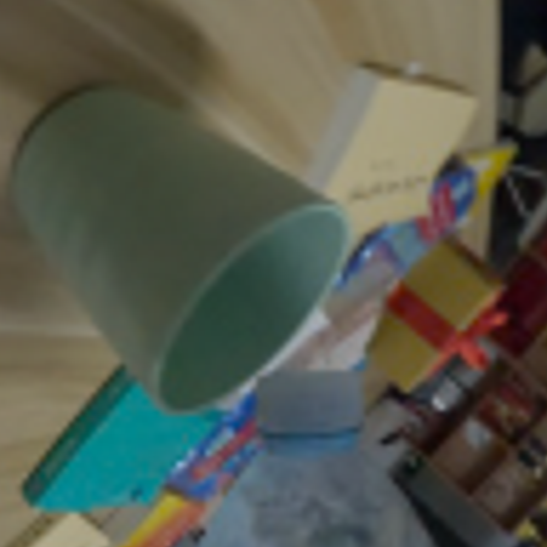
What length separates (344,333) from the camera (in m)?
0.583

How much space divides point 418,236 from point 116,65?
0.448m

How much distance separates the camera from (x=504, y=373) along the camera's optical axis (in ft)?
9.365

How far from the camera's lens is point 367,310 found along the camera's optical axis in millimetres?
582

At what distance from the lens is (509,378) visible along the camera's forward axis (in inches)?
111.04

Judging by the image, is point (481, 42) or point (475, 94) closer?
point (481, 42)

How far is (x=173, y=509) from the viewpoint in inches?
21.10

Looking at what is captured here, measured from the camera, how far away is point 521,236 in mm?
2423

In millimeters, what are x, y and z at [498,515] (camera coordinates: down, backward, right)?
(1490, -2676, 1450)

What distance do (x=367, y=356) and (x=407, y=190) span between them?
1.101 ft

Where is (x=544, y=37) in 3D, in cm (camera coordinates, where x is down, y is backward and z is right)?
(-80.1, -123.4, 77.1)

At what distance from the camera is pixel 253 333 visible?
7.43 inches

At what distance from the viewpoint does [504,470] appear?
8.933 feet

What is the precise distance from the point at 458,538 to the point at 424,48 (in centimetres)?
340.4

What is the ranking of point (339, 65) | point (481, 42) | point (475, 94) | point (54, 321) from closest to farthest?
point (54, 321) < point (339, 65) < point (481, 42) < point (475, 94)

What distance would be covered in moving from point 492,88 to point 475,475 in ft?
9.752

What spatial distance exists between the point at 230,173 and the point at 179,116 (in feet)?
0.163

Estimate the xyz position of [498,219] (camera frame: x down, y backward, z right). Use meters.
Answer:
(-0.334, -2.394, 1.134)

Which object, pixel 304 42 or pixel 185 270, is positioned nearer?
pixel 185 270

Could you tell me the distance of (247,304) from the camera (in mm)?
192

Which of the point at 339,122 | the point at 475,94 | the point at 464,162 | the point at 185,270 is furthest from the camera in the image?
the point at 464,162

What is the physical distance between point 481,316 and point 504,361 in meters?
2.532

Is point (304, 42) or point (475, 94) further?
point (475, 94)
